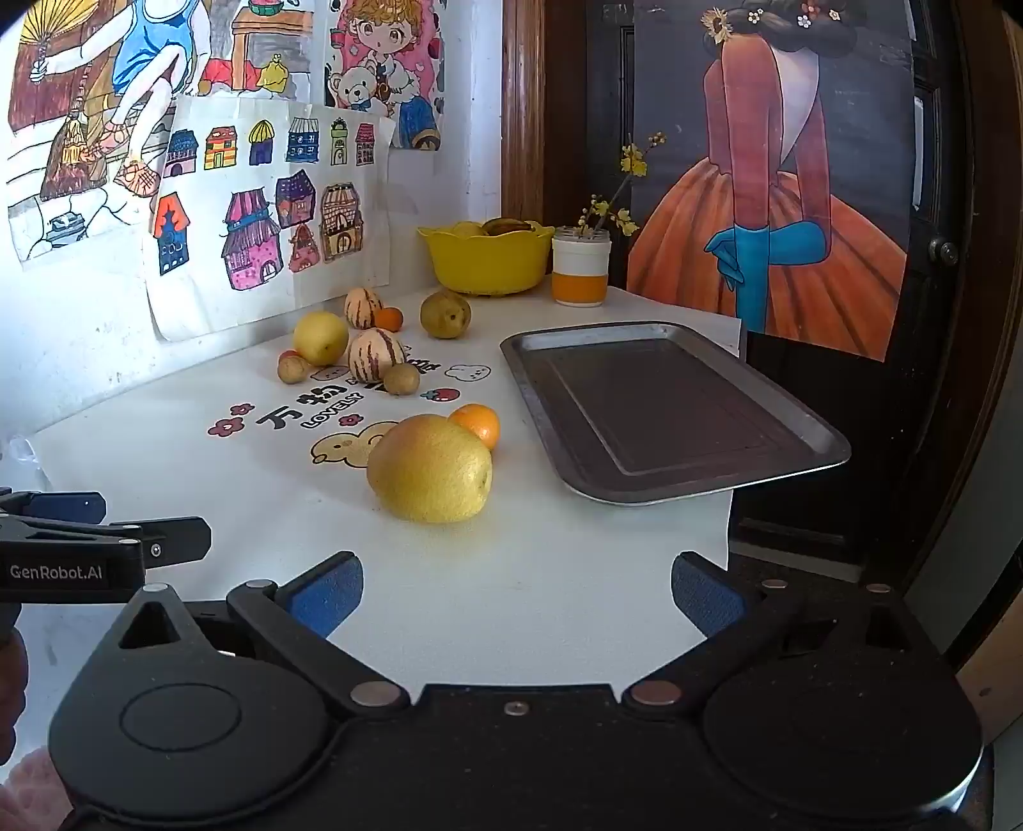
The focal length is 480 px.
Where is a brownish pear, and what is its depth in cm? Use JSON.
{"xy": [446, 314], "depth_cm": 48.7}
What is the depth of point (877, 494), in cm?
91.0
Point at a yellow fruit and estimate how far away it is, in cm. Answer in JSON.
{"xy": [321, 337], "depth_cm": 41.6}
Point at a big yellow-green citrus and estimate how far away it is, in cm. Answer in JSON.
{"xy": [430, 468], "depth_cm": 21.6}
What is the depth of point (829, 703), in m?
0.046
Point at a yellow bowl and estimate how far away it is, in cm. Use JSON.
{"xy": [488, 259], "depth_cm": 62.1}
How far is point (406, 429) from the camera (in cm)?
22.7
